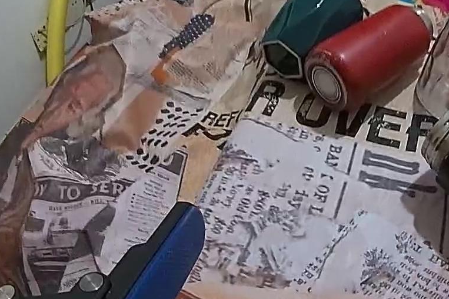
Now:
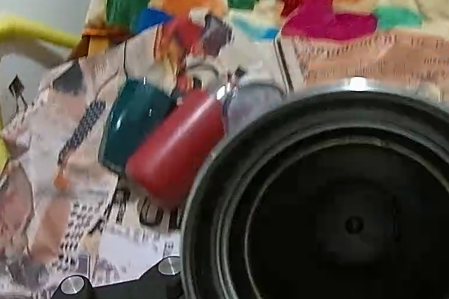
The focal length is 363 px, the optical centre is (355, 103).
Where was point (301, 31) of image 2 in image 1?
[441, 4]
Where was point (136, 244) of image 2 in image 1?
[291, 139]
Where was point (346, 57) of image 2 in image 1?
out of view
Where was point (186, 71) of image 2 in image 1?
hidden
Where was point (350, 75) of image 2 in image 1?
out of view
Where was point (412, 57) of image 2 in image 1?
out of view
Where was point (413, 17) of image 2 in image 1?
out of view
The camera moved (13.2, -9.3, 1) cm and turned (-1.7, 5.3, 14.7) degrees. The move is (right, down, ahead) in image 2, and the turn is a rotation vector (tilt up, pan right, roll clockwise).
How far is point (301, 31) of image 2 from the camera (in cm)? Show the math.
Match in image 1: (441, 4)
Lens distortion: too large to triangulate
Depth ≈ 59.3 cm
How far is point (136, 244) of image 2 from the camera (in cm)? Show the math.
Match in image 1: (291, 139)
Lens distortion: too large to triangulate
Depth ≈ 27.0 cm
